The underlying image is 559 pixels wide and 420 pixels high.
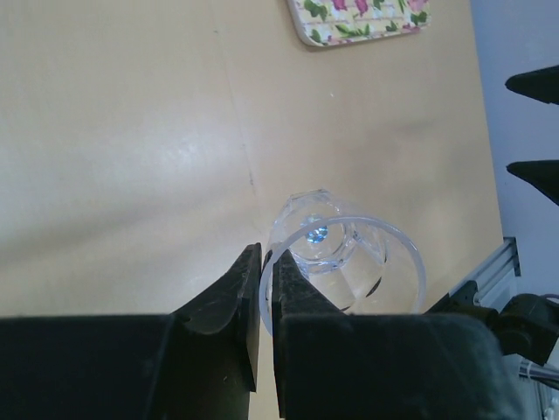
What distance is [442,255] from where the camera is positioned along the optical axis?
0.559m

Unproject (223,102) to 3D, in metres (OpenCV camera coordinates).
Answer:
(-0.054, -0.103, 0.312)

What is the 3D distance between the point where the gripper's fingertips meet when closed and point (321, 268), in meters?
0.057

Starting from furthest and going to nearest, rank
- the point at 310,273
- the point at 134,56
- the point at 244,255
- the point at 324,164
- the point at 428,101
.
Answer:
the point at 428,101, the point at 324,164, the point at 134,56, the point at 310,273, the point at 244,255

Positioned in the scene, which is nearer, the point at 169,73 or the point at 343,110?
the point at 169,73

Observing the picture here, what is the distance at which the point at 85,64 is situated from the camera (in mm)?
243

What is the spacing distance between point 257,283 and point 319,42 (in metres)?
0.357

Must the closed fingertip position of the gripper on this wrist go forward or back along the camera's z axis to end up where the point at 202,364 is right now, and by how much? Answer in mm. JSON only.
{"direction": "back", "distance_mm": 99}

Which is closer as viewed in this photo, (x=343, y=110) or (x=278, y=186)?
(x=278, y=186)

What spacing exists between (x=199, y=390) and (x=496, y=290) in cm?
80.1

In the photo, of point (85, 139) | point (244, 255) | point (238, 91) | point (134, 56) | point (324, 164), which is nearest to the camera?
point (244, 255)

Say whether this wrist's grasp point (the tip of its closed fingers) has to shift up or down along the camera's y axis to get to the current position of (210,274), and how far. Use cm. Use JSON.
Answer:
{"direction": "down", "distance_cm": 3.6}

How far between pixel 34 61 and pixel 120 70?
0.176 ft

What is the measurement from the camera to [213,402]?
0.061 m

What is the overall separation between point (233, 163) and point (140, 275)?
0.127 meters

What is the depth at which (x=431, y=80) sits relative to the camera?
553 millimetres

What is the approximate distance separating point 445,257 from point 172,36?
1.681ft

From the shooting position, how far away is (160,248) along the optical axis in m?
0.273

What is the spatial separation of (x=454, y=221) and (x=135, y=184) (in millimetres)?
527

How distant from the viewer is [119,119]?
0.256 metres

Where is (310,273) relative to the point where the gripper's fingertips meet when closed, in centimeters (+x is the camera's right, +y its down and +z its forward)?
(2.2, 1.7, 4.6)

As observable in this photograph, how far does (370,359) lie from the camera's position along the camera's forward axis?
0.101 ft

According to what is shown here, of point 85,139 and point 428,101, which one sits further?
point 428,101

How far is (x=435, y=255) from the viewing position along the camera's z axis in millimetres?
545

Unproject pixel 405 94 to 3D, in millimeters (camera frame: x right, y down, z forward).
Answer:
(184, -180, 505)

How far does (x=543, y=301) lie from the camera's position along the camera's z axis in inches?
19.10

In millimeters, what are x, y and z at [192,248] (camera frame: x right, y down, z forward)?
(-76, 28, 291)
